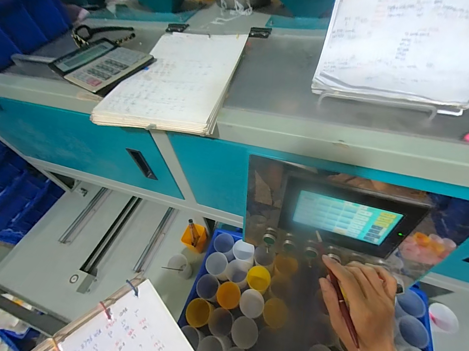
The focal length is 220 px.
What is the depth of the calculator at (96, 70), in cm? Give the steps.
Opposite edges: (49, 66), (154, 59)
Physical span: about 22.1 cm
Span in the image = sqrt((154 - 49)^2 + (66 - 59)^2) = 105 px
Depth = focal length * physical span / span in the image = 220 * 22.1 / 105 = 46.3 cm
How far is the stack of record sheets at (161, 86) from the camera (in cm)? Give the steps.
Opposite edges: (91, 120), (247, 35)
Physical span: about 34.6 cm
Span in the image = sqrt((247 - 91)^2 + (120 - 35)^2) = 178 px
Depth = focal length * physical span / span in the image = 220 * 34.6 / 178 = 42.8 cm
